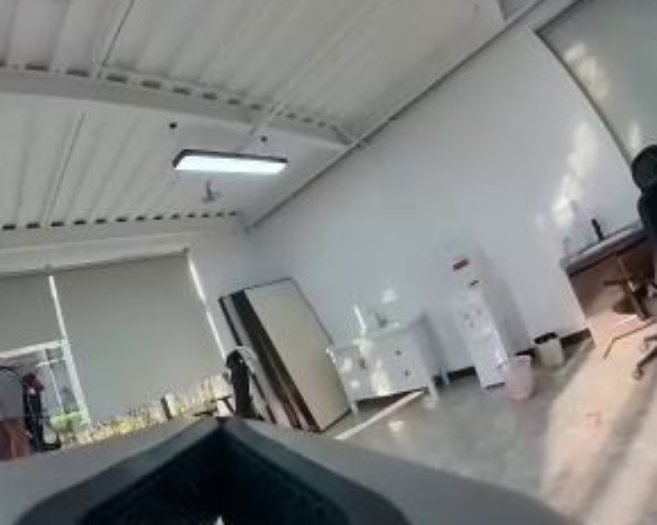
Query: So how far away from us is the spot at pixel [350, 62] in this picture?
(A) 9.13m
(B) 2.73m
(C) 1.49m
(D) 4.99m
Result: B
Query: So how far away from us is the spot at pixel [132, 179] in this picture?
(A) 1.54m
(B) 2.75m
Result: B
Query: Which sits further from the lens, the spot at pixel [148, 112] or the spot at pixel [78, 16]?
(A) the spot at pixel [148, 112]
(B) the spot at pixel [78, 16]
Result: A
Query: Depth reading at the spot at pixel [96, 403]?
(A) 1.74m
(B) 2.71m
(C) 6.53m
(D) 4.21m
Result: B
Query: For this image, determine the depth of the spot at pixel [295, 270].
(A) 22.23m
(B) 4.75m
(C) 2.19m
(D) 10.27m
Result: B
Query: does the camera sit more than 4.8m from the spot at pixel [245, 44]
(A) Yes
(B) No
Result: B
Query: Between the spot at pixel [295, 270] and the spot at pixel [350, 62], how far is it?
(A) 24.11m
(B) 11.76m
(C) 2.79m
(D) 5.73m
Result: C
